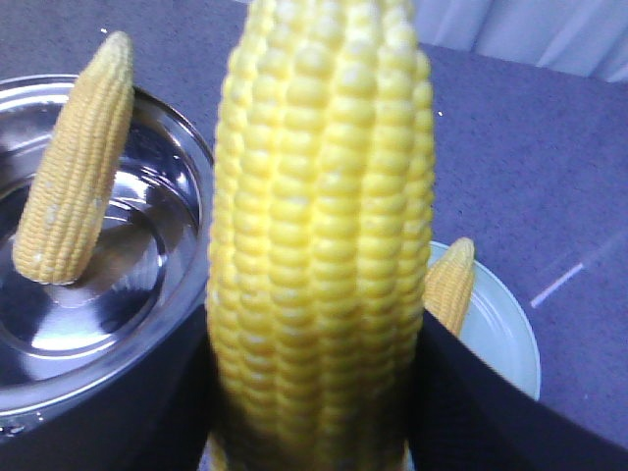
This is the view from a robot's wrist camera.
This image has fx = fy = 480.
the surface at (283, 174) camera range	3.3 in
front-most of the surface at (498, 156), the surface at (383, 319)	The surface at (383, 319)
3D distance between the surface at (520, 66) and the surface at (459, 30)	3.6 in
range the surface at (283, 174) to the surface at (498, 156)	20.1 in
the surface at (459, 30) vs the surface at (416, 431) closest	The surface at (416, 431)
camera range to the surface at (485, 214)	19.8 in
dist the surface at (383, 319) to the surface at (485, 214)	17.4 in
